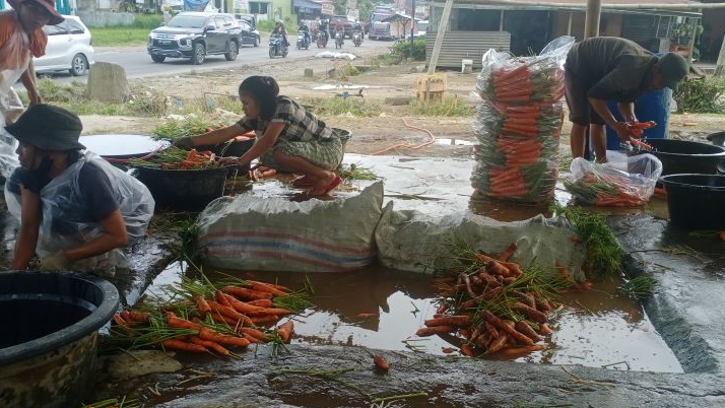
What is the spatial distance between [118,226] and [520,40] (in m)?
22.0

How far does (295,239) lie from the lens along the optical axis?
425 cm

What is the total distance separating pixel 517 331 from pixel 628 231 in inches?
85.9

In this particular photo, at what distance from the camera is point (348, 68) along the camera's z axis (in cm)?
2143

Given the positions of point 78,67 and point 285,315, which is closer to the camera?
point 285,315

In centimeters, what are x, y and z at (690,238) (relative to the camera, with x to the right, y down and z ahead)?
(254, 26, 493)

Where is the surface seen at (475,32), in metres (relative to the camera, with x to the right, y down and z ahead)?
(3.85, -5.82, 22.06)

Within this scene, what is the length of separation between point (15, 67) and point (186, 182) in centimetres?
198

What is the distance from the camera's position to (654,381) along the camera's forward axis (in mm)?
2855

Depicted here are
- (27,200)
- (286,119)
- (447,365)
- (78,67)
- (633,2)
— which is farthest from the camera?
(633,2)

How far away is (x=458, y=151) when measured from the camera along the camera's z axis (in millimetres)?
8477

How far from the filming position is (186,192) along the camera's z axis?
17.5ft

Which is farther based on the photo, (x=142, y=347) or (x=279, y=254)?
(x=279, y=254)

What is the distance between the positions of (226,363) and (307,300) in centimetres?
84

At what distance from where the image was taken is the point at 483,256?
4.03 metres

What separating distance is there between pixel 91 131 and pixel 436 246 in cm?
658

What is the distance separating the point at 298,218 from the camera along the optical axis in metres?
4.25

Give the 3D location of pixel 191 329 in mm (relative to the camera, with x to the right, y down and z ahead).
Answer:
(-848, 622, 3225)

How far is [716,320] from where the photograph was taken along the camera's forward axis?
11.4 ft

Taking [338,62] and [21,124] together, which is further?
[338,62]

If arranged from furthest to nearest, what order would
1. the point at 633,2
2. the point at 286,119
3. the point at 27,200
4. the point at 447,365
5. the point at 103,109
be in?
the point at 633,2
the point at 103,109
the point at 286,119
the point at 27,200
the point at 447,365

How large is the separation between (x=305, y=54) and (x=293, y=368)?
29.3m

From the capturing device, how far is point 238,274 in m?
4.28
